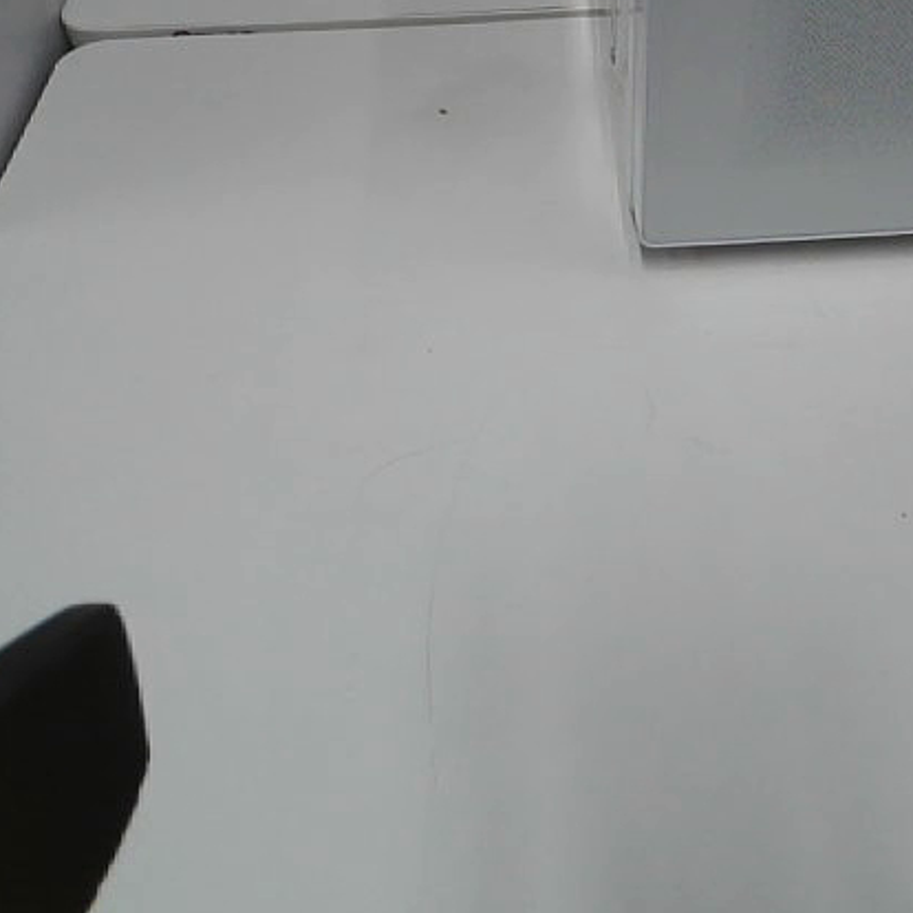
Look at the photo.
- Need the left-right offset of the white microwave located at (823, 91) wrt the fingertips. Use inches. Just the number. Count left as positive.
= -4.5
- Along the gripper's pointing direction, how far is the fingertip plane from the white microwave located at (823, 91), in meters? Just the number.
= 0.387
